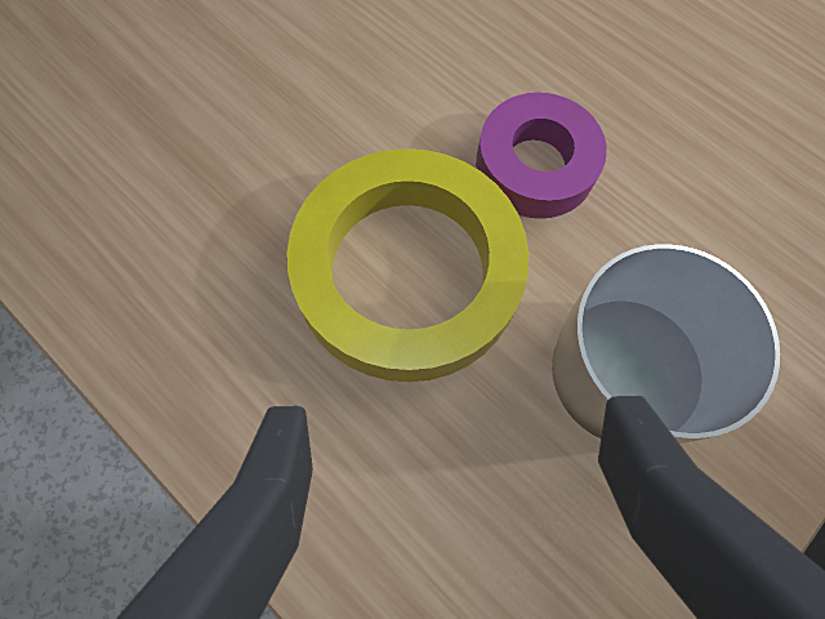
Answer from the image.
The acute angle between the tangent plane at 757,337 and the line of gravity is 1 degree.
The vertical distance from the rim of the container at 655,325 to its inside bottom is 5 cm.
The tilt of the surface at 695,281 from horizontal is 87 degrees.
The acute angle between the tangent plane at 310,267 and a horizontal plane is 0 degrees.
